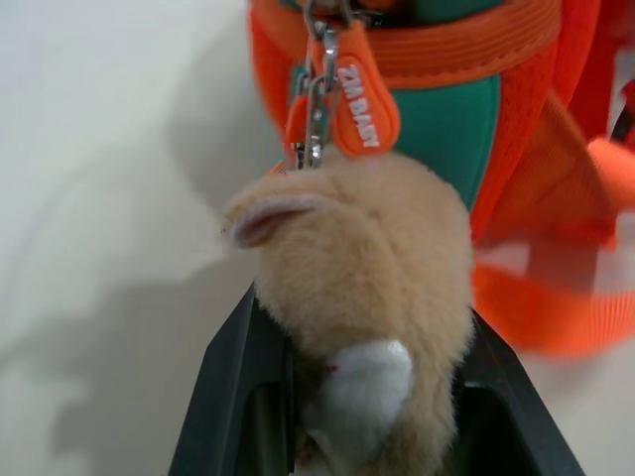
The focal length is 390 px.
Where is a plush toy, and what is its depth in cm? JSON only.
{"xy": [368, 306], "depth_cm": 5.8}
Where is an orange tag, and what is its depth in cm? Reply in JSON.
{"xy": [361, 105], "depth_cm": 7.2}
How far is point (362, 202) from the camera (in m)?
0.06
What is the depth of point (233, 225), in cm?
6.7
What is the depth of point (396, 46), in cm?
7.6
